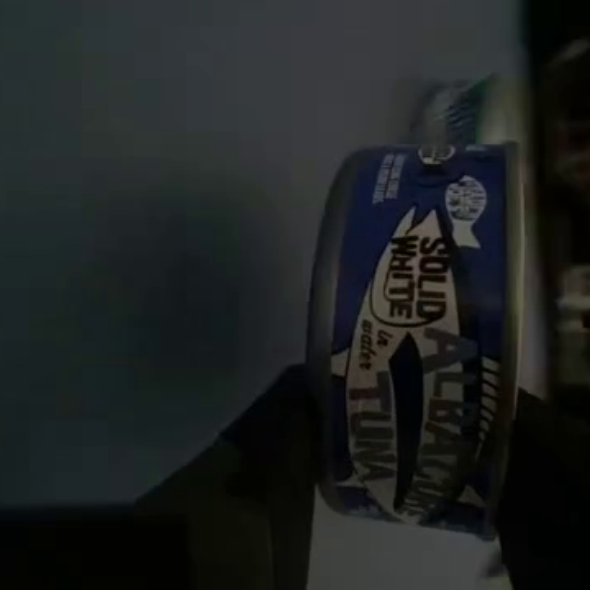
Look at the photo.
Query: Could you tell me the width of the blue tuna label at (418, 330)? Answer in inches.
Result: 1.2 inches.
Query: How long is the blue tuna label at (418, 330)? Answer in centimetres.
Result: 6.5 centimetres.
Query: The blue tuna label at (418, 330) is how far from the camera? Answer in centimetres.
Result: 8.2 centimetres.
